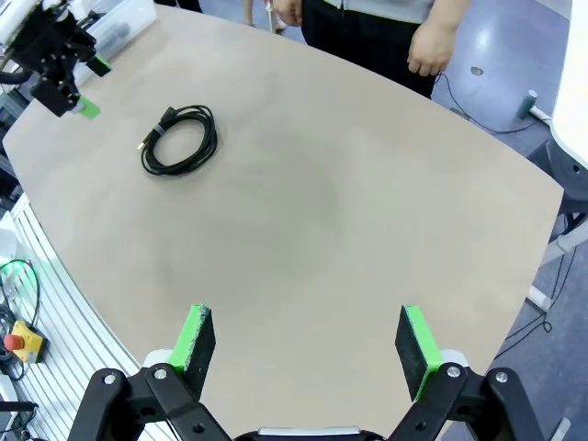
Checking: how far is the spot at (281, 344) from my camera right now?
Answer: 39.7 centimetres
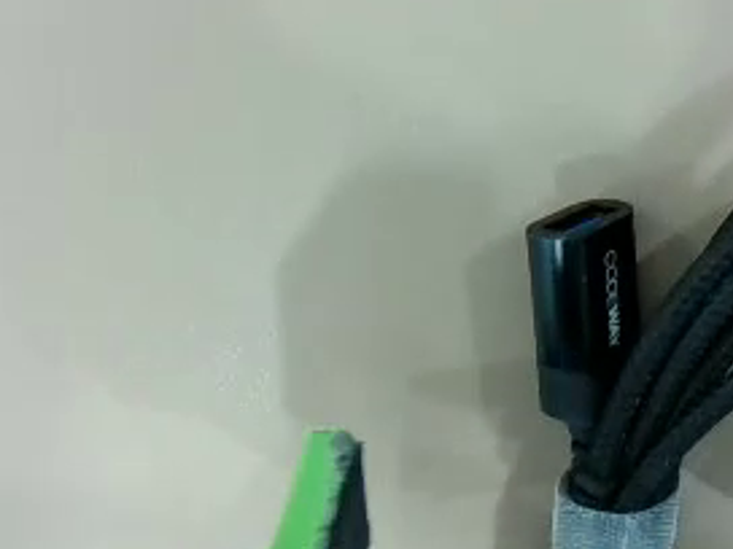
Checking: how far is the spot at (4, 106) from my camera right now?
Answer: 15.9 centimetres
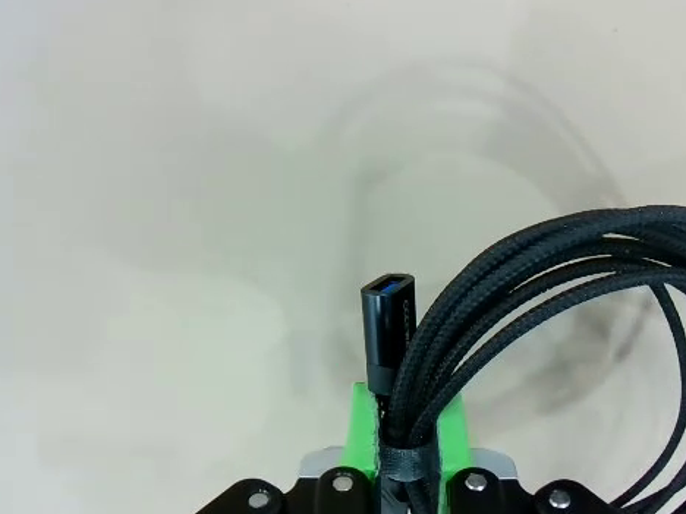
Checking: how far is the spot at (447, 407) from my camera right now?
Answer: 13.5 centimetres
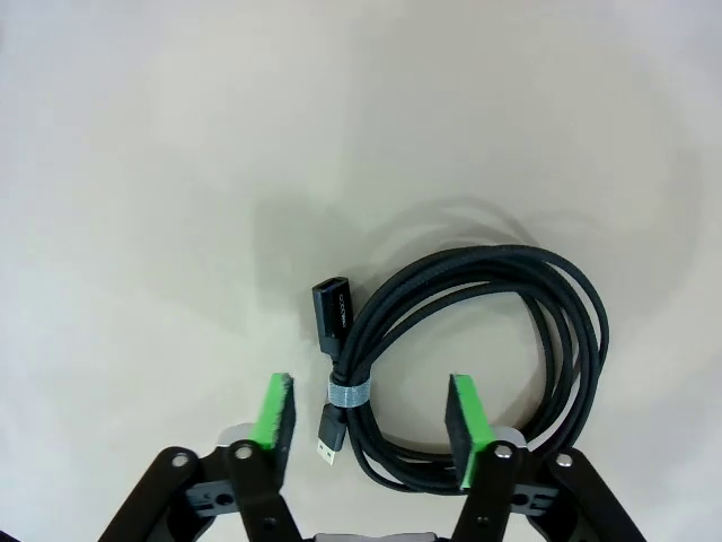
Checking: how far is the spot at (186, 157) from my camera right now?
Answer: 15.7 centimetres
